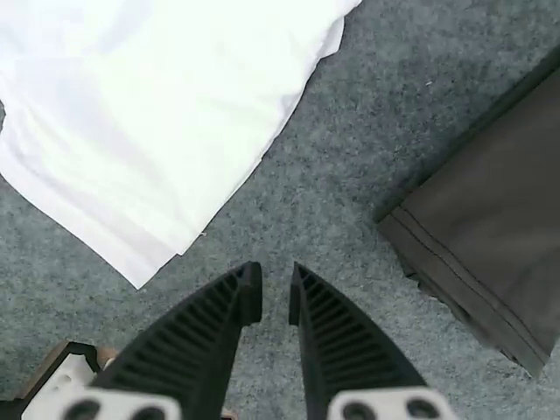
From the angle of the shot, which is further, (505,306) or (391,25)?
(505,306)

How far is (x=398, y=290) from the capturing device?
0.259 metres

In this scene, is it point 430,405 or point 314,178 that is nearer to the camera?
point 430,405

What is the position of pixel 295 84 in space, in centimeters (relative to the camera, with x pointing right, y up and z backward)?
(0.4, 6.7, -20.8)

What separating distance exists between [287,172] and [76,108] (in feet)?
0.388

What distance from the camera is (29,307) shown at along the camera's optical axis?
24.3 cm

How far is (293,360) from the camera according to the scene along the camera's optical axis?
0.880 ft

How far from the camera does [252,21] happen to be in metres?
0.199

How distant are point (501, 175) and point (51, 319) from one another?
28.0 centimetres

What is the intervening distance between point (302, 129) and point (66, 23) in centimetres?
13.2

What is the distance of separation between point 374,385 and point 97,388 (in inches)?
2.16

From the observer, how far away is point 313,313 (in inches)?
4.18

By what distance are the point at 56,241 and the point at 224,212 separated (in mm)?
99

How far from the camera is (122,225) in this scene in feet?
0.758

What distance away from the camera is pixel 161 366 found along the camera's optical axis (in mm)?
86

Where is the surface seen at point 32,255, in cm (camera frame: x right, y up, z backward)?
(-15.0, -2.6, -23.3)

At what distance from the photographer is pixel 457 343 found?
27.6 centimetres

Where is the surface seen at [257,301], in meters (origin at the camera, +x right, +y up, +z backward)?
(-0.010, -0.028, -0.123)

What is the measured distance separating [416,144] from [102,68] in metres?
0.176

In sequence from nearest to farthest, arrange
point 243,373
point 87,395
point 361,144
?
point 87,395 < point 361,144 < point 243,373

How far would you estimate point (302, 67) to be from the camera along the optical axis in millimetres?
204

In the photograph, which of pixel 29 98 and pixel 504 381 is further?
pixel 504 381

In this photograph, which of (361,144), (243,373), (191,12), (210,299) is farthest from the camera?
(243,373)
